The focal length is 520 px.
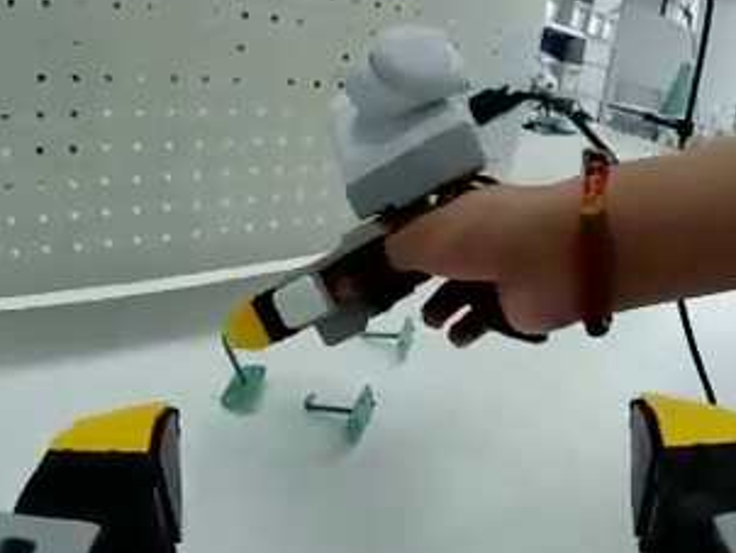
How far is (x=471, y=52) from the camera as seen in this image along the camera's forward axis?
0.512 m

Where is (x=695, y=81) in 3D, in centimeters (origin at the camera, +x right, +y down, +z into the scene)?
(146.0, -79.7, 182.7)

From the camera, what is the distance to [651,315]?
1.666 feet

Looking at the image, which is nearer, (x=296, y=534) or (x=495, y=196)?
(x=495, y=196)

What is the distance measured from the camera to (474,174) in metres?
0.220

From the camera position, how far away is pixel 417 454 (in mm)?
310

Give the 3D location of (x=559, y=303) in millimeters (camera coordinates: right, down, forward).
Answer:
(72, 12, 188)

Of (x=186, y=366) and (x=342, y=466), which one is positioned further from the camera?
(x=186, y=366)

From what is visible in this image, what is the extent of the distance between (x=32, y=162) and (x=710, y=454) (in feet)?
1.290

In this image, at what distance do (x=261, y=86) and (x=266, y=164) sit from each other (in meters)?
0.069

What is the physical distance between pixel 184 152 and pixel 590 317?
1.053 feet

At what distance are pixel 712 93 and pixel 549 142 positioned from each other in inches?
179.64

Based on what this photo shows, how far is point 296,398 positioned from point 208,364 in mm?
68

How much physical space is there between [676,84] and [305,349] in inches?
84.59

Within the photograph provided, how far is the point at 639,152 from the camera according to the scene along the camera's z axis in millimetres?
1493

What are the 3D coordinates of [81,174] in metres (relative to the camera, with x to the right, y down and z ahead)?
(-0.212, -0.065, 0.333)

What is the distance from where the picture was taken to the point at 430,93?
208mm

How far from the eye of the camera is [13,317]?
0.333 meters

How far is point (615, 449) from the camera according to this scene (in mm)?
323

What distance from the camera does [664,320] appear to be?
497 millimetres

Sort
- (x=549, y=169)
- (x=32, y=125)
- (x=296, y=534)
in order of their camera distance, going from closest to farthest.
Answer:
(x=296, y=534), (x=32, y=125), (x=549, y=169)

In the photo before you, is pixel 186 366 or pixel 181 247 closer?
pixel 186 366

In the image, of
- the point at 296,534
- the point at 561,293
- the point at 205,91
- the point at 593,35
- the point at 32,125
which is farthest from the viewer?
the point at 593,35
